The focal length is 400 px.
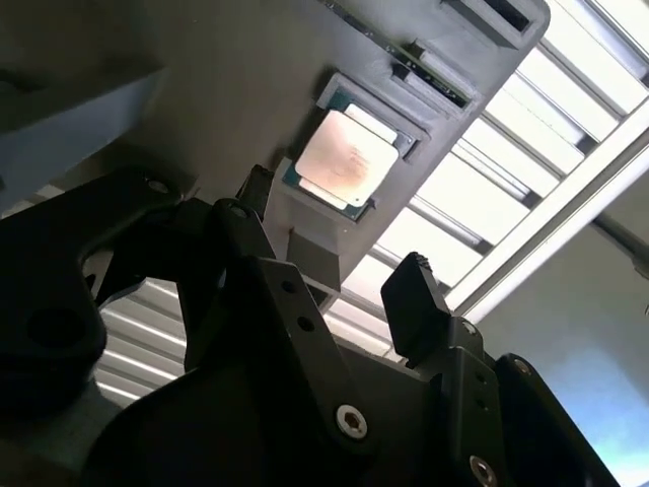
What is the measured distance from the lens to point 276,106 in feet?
0.659

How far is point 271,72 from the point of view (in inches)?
7.58

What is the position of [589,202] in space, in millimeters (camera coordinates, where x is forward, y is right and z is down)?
(238, 160, -24)

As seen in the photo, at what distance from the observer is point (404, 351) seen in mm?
127

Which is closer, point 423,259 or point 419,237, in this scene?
point 423,259

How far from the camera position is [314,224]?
9.28 inches

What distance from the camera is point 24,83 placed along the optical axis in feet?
0.634

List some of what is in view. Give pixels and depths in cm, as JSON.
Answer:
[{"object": "cpu", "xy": [344, 162], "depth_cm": 20.2}]

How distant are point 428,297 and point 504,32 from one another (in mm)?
118

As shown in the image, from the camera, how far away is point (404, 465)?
68 millimetres

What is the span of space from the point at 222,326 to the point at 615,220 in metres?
0.514

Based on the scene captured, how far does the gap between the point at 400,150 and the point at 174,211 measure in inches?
5.20

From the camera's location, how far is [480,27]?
177 mm

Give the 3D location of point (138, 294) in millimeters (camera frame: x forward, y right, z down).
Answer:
(270, -125, 35)

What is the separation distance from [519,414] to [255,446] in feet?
0.231

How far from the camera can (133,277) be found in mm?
95

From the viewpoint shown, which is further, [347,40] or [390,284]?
[347,40]

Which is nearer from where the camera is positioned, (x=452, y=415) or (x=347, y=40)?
(x=452, y=415)
